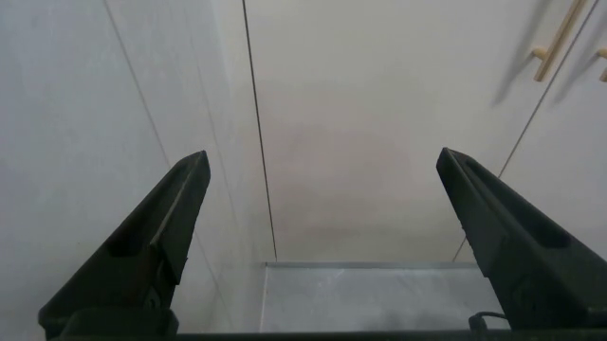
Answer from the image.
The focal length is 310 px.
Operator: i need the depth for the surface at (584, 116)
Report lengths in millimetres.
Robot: 433 millimetres
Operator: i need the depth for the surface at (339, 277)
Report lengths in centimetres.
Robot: 75.1 centimetres
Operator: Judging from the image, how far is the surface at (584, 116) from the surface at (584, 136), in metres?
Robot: 0.042 metres
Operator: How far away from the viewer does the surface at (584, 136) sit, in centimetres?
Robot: 45.7 centimetres
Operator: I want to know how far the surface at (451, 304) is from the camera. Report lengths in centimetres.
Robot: 70.8 centimetres
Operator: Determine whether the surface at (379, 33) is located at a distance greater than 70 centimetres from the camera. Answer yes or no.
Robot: no
